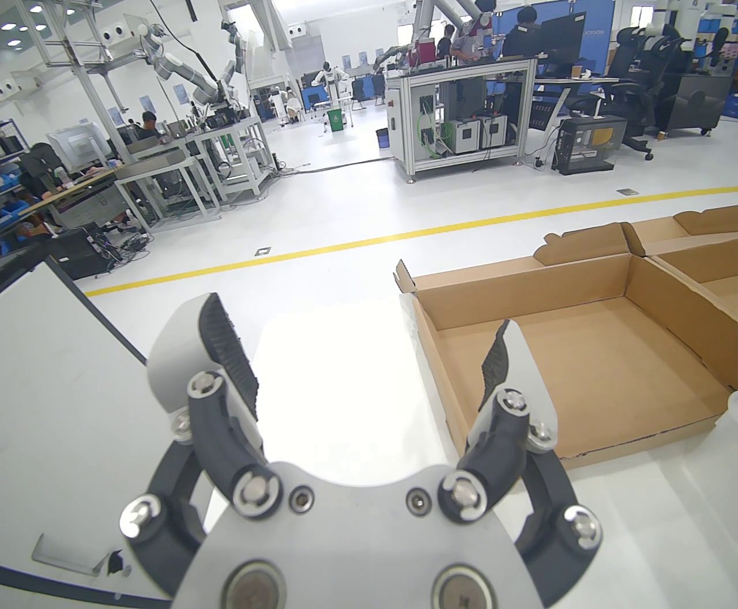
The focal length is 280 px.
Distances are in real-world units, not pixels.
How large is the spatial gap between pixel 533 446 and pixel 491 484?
0.074 feet

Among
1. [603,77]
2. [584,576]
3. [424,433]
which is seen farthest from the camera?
[603,77]

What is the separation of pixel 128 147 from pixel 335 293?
3510mm

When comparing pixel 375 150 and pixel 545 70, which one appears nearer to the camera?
pixel 545 70

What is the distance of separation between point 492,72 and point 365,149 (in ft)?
7.08

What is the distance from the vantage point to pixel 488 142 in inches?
105.95

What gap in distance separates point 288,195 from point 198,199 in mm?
1039

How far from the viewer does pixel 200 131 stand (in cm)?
308.9

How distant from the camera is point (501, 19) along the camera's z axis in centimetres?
273.2

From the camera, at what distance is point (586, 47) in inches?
144.91

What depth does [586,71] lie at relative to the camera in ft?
6.96

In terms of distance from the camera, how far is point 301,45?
544.4cm

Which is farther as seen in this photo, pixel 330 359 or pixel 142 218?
pixel 142 218

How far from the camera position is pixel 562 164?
242.5cm

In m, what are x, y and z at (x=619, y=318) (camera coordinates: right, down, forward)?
(0.352, 0.014, 0.356)

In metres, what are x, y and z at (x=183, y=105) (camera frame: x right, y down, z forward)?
(-2.952, -3.376, 4.364)

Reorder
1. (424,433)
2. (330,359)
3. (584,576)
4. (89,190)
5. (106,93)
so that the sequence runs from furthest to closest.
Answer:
(106,93) > (89,190) > (330,359) > (424,433) > (584,576)

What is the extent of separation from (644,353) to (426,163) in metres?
2.90

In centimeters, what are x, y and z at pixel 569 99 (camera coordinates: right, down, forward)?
(205.2, -204.5, 251.1)

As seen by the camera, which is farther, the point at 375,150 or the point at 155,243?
the point at 375,150

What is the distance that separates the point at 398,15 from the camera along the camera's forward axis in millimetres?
4857

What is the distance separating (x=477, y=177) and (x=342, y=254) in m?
1.68

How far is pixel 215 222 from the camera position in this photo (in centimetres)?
302.5
